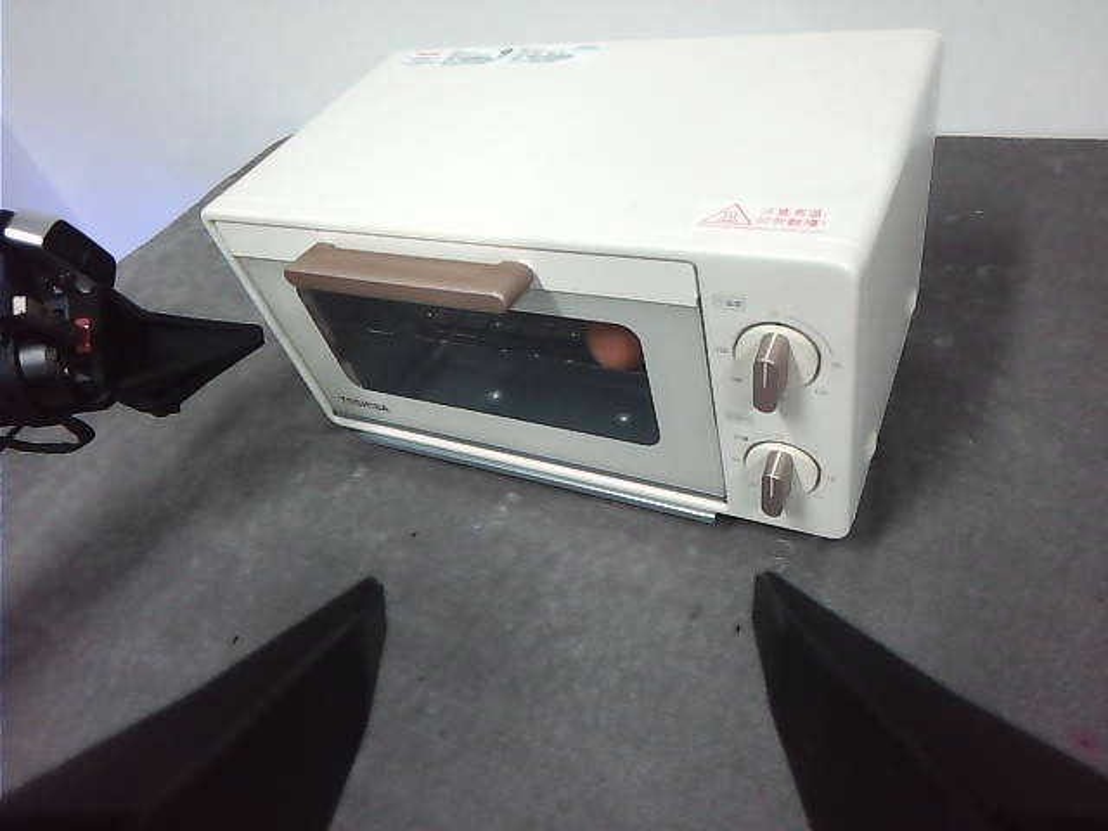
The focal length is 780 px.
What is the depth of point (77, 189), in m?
1.198
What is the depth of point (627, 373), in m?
0.406
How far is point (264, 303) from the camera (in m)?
0.496
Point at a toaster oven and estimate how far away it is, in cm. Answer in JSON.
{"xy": [610, 269], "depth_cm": 34.2}
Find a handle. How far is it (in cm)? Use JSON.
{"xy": [475, 286], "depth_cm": 35.5}
